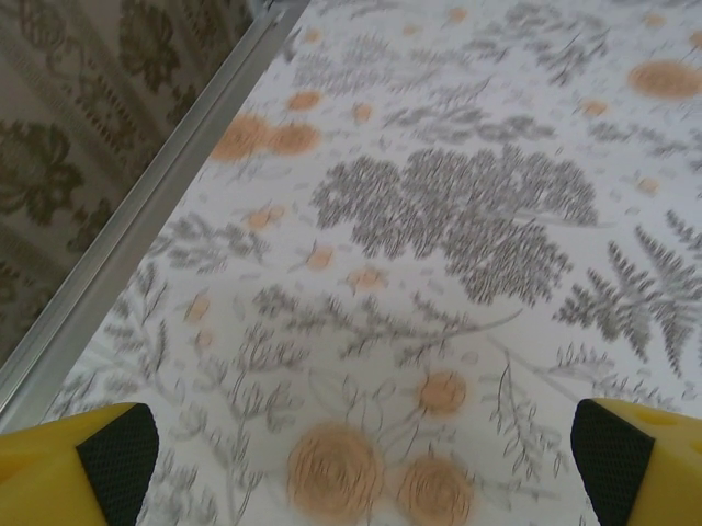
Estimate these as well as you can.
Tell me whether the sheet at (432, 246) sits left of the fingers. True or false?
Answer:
false
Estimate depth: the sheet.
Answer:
227 mm.
